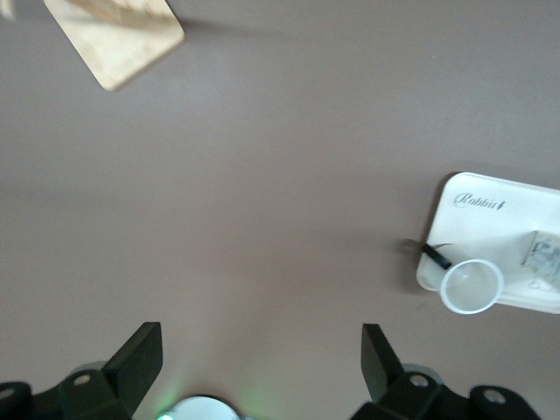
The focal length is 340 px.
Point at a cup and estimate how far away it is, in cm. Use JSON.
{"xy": [467, 280], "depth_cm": 62.2}
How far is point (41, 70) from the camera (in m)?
0.55
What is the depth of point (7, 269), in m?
0.64
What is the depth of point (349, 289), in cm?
63.4
